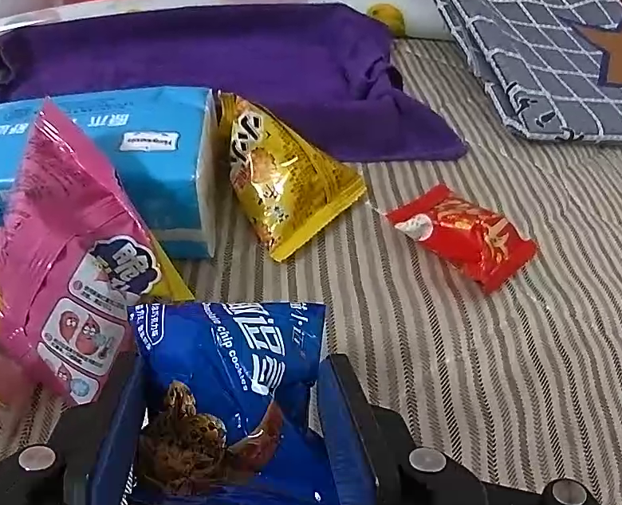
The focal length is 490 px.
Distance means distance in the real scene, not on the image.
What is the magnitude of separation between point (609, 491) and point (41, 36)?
551 mm

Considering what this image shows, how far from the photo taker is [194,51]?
404 mm

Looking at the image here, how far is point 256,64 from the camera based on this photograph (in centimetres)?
38.5

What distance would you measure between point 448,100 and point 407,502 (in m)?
0.354

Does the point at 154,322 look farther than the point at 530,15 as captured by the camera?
No

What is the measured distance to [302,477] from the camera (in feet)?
0.339

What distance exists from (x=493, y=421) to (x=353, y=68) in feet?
0.845

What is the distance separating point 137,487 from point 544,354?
187mm

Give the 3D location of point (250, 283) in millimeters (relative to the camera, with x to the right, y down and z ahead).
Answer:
(-28, 15, 231)

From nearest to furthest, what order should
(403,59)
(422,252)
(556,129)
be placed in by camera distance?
(422,252) < (556,129) < (403,59)

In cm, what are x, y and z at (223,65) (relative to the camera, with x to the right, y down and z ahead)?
(-7.0, -15.6, 38.5)

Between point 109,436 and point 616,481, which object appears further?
point 616,481

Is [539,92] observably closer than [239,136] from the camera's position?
No

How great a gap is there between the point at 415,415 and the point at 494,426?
0.114 feet

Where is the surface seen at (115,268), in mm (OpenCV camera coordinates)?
(-73, 6, 173)

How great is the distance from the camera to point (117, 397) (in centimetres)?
9.3

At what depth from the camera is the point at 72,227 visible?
16.2 cm

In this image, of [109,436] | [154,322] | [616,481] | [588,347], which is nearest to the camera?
[109,436]

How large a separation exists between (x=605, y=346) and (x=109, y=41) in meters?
0.463

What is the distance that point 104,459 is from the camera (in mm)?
74

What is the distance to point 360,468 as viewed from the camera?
0.080 metres

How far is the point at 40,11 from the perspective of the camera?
404mm

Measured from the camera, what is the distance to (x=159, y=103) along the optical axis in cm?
23.3
